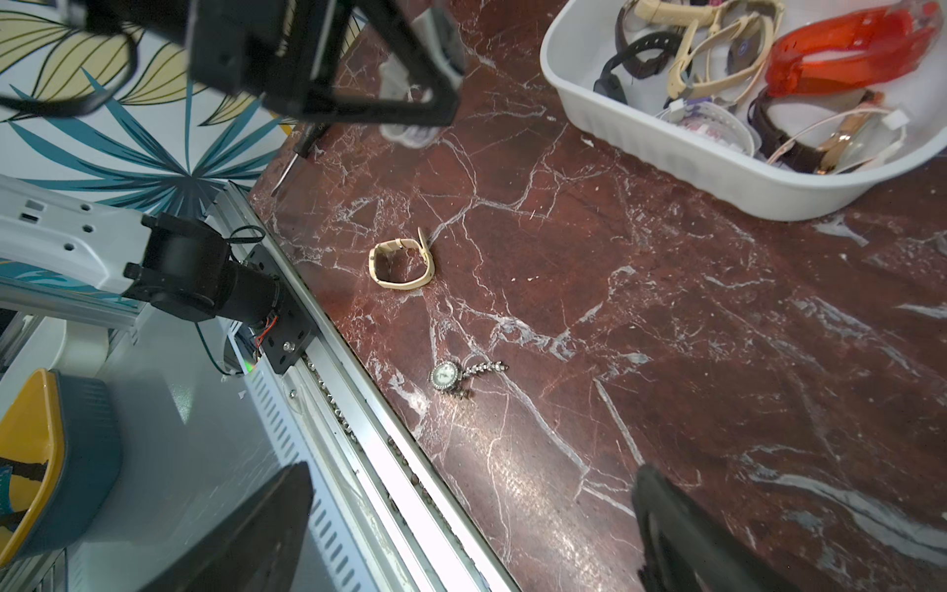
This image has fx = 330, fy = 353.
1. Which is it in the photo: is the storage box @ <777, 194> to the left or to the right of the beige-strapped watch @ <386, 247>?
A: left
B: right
B: right
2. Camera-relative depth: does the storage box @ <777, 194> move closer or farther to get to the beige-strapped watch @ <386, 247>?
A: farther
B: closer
A: farther
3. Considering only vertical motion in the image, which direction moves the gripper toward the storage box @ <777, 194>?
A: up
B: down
A: up
